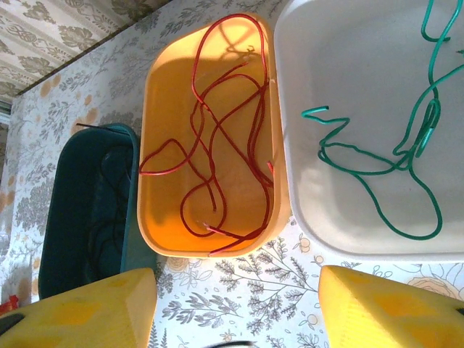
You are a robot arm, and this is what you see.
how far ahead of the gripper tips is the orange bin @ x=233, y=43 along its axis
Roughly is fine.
27 centimeters.
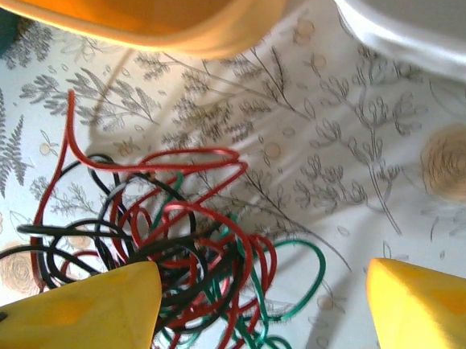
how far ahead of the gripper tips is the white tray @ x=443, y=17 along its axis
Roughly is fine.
10 centimeters.
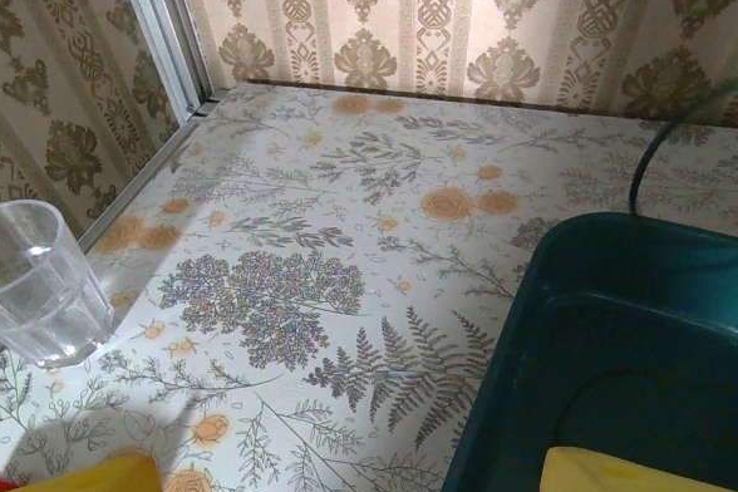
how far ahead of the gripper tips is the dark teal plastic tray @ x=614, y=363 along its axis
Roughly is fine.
18 centimeters.
